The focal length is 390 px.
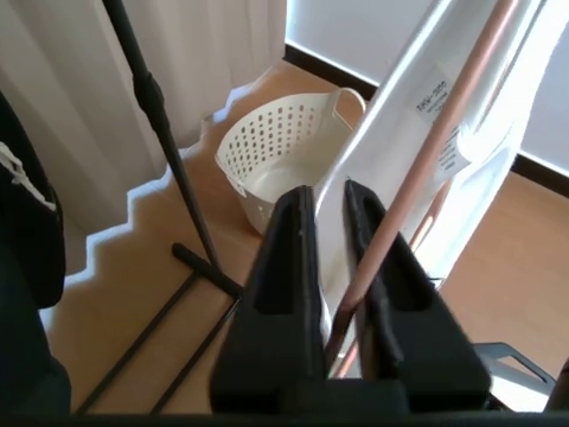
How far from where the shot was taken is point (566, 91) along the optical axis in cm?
109.7

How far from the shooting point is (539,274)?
1.181 metres

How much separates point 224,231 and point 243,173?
0.671 ft

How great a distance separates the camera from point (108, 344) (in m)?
1.110

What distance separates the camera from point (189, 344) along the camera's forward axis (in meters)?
1.112

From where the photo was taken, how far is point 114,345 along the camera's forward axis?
1.108 m

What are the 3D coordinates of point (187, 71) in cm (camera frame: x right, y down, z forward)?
(-30.3, -44.7, 121.9)

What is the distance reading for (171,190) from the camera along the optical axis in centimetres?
137.4

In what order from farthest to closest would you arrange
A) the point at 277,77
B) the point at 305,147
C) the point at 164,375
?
the point at 277,77 > the point at 305,147 > the point at 164,375

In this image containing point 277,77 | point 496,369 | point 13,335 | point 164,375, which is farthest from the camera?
point 277,77

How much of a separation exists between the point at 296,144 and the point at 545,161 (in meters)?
0.867

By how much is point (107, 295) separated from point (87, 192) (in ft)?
1.041

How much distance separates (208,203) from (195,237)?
5.47 inches

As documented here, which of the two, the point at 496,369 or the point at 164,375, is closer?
the point at 496,369

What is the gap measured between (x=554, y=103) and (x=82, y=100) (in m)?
1.334

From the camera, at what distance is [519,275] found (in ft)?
3.885

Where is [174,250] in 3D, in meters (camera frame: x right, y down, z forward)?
(-0.348, 0.119, 1.238)

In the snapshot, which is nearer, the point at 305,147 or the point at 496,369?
the point at 496,369

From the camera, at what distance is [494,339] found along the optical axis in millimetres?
1085

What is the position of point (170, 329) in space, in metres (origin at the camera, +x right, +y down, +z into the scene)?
(-0.334, 0.339, 1.136)

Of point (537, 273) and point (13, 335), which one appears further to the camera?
point (537, 273)

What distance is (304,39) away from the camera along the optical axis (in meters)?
1.550

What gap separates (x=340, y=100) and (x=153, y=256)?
0.764m
